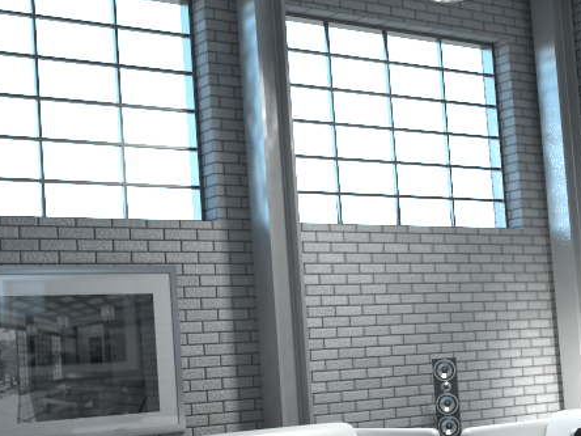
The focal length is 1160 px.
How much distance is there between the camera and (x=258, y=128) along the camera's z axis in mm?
7331

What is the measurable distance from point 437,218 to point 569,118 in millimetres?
1387

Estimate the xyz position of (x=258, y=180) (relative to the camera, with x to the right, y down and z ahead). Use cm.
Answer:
(-20, -24, 732)

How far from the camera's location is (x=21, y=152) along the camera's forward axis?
684 centimetres

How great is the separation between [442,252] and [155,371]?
257 cm

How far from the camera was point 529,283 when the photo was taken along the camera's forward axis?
8964mm

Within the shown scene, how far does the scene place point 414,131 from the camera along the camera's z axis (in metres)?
8.72

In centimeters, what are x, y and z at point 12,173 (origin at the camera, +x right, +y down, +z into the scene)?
(-163, -26, 678)

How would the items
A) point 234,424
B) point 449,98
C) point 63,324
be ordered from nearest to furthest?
point 63,324, point 234,424, point 449,98

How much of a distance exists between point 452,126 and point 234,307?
2624 millimetres

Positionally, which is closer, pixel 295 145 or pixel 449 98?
pixel 295 145

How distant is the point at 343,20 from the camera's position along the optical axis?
27.6 ft

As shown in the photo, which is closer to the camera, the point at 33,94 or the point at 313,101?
the point at 33,94

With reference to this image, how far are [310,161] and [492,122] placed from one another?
1.89 m

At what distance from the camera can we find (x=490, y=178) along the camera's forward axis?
30.0 ft

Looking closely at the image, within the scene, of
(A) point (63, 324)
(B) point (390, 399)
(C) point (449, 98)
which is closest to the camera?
(A) point (63, 324)

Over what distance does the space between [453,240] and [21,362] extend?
3.50 meters

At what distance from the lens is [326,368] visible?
7.69 meters

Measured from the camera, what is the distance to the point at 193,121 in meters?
7.56

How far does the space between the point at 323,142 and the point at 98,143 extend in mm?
1778

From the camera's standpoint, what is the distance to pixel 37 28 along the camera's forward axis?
7.02 meters

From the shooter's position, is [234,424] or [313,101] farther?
[313,101]

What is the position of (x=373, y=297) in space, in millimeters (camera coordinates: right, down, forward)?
(573, 554, 8015)
